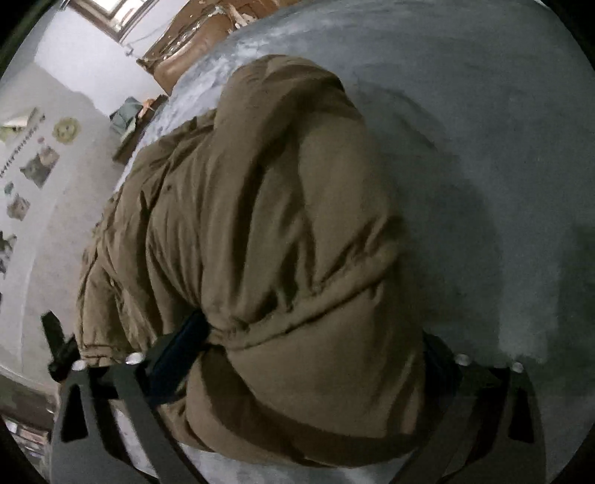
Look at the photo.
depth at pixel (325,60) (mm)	231
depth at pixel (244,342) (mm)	74
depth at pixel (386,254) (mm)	61
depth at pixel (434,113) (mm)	124
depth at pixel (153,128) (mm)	844
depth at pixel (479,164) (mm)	96
